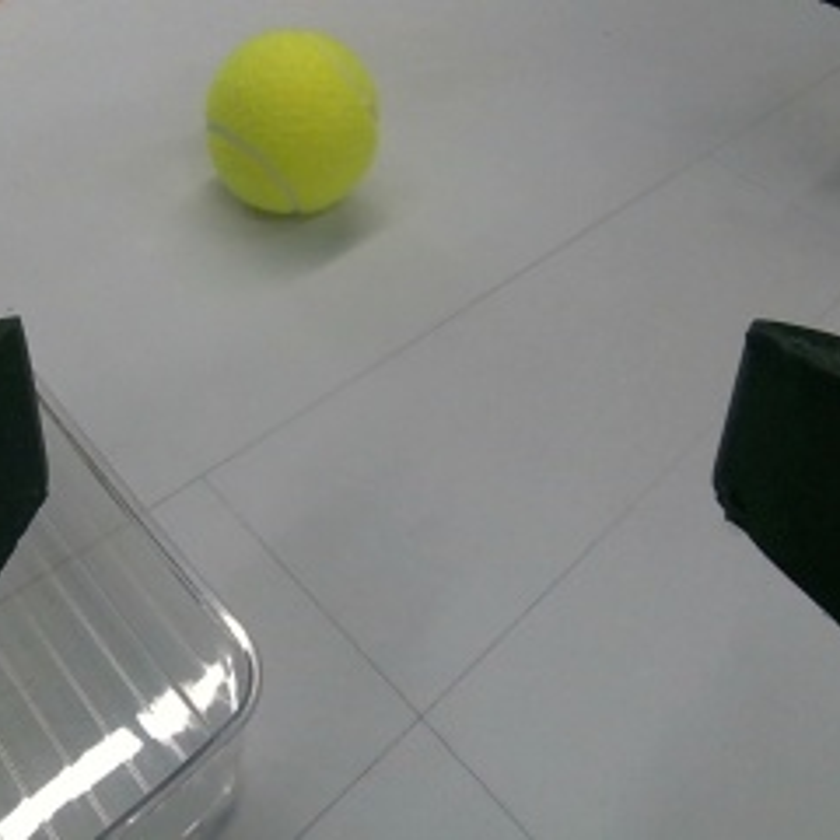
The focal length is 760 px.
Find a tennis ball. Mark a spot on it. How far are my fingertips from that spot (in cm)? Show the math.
Where the fingertips would meet: at (366, 387), depth ≈ 10.8 cm
Tennis ball: at (292, 99), depth ≈ 26.2 cm
Forward = object depth − fingertip depth = 26.2 − 10.8 = 15.4 cm
Right of the fingertips ≈ -1.9 cm
Down from the fingertips ≈ -10.6 cm
Distance = √(forward² + right² + down²) = √(15.4² + (-1.9)² + (-10.6)²) = 18.8 cm
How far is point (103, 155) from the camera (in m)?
0.317
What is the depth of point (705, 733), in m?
0.199
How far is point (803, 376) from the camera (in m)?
0.080
